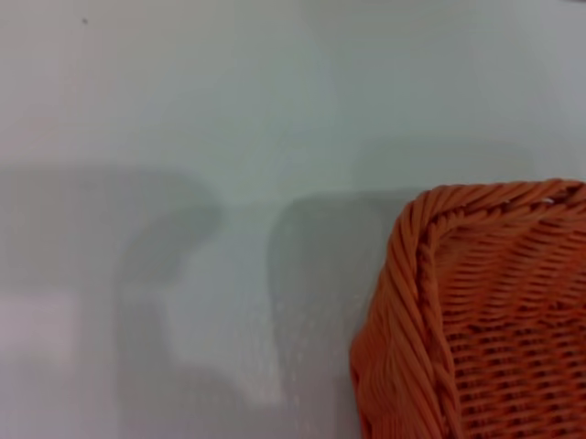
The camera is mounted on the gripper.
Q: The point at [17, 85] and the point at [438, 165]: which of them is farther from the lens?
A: the point at [438, 165]
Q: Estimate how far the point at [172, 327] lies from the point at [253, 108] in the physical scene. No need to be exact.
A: ~5 inches
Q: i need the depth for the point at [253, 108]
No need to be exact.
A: ~11 inches
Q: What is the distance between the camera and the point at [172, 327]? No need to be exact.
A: ~9 inches
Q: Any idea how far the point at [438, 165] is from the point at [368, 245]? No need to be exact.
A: ~3 inches
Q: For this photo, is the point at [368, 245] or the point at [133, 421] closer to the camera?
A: the point at [133, 421]
